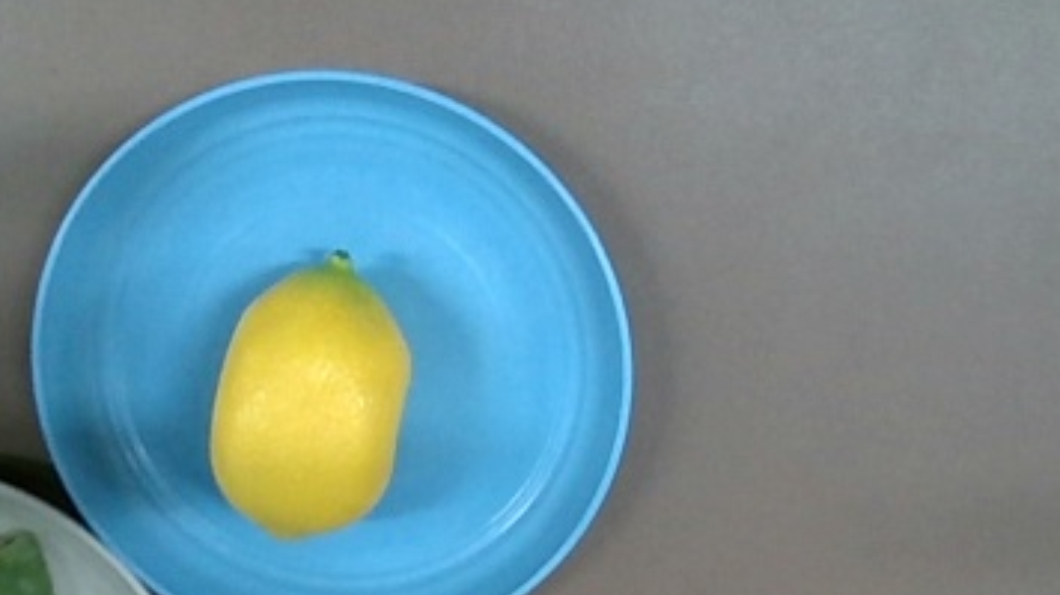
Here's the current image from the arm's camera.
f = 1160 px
Let me know the length of the lemon at <314, 388>. [cm] Round it.

9 cm.

How broad is the lemon at <314, 388> (cm)? Round it.

5 cm.

From this vantage point, how far off is the lemon at <314, 388> (cm)? Round it.

34 cm.

